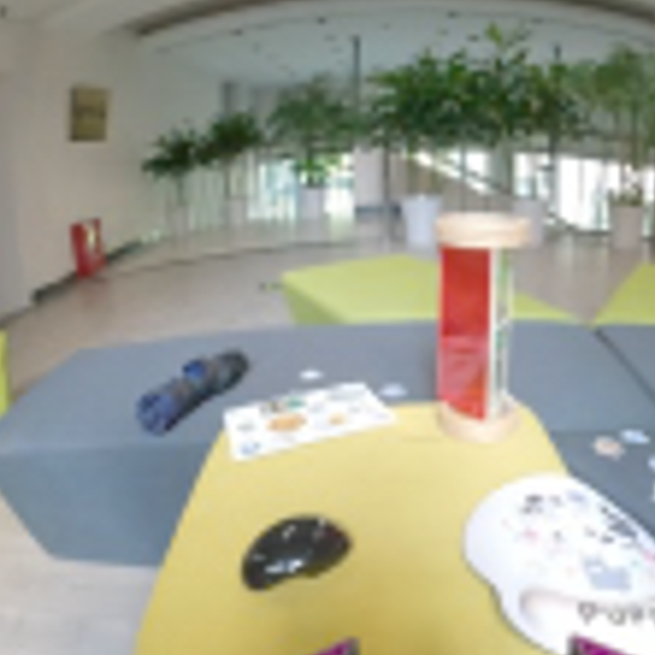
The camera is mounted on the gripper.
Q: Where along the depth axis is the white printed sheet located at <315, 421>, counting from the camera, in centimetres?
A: About 66.1 cm
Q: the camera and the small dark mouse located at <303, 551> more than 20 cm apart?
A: Yes
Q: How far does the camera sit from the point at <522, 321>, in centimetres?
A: About 110.2 cm
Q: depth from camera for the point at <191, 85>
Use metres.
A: About 7.059 m
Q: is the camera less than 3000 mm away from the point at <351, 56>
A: No
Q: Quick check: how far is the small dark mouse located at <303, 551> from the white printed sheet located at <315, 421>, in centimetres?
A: About 25.7 cm
